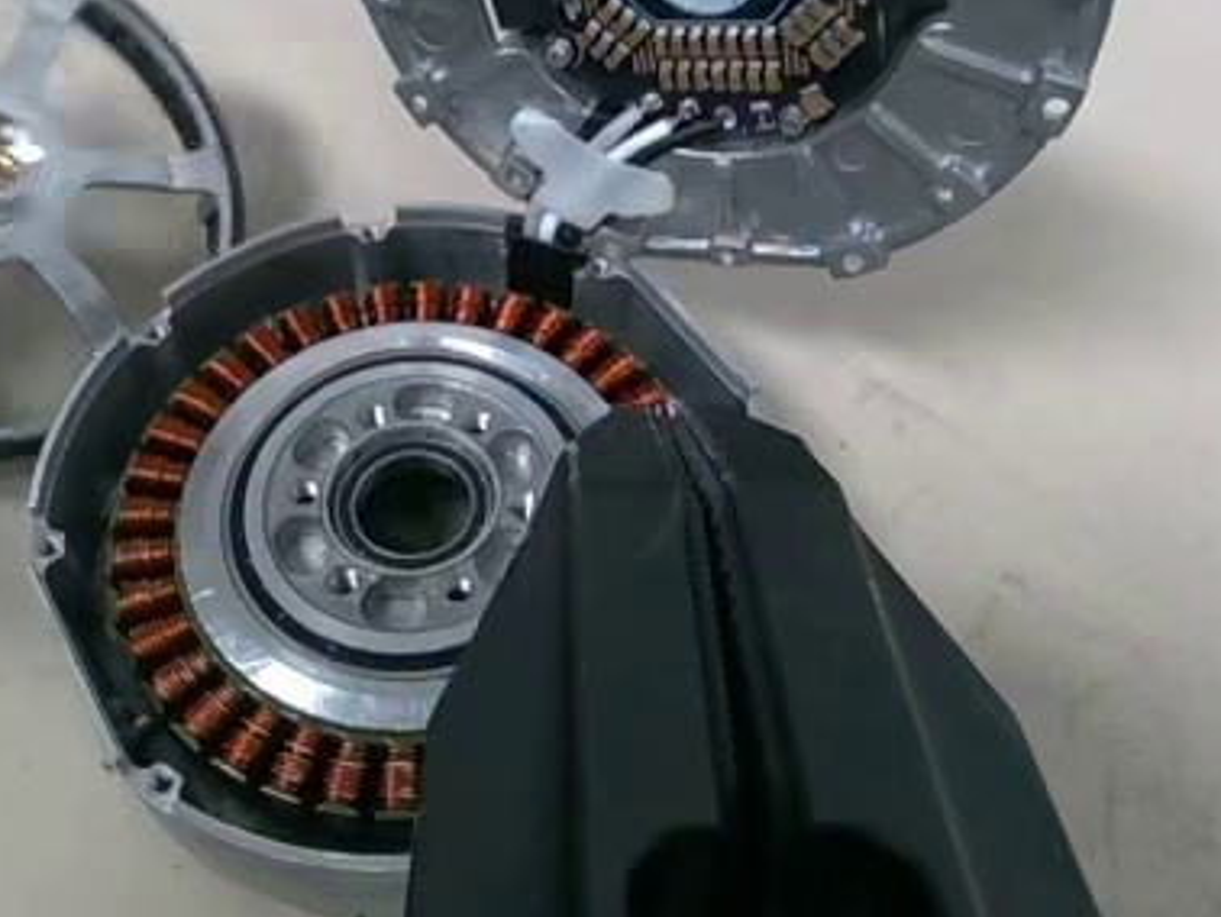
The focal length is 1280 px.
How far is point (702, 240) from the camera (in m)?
0.182
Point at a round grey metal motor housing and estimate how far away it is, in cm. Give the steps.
Position in the image: (331, 592)
Edges: (139, 793), (518, 235)
Apparent size = sqrt((518 - 139)^2 + (793 - 235)^2) = 675 px
Actual size: about 9.1 cm
Depth = focal length * actual size / apparent size = 1280 * 9.1 / 675 = 17.3 cm
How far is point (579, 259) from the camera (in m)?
0.187
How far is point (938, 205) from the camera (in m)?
0.163
